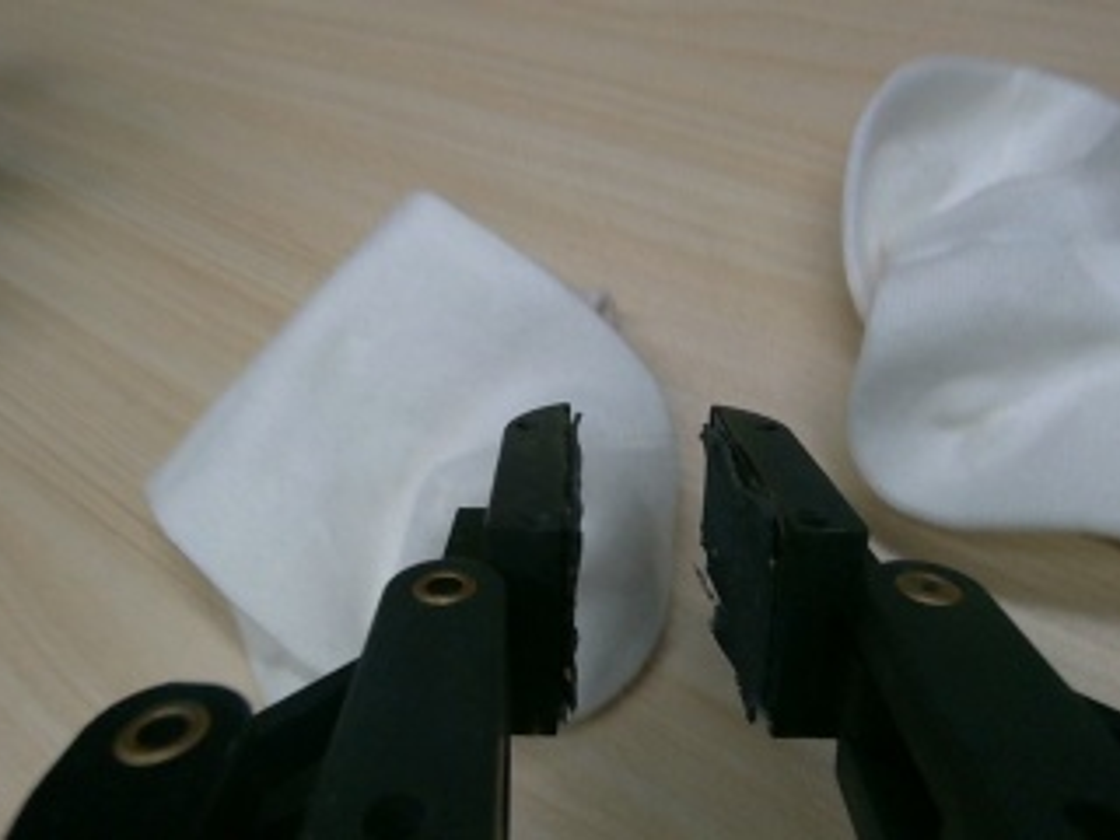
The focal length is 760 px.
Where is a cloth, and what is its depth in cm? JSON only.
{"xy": [323, 470], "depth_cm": 14.7}
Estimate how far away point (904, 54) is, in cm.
18.5
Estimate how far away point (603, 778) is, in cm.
11.9
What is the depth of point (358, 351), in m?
0.15
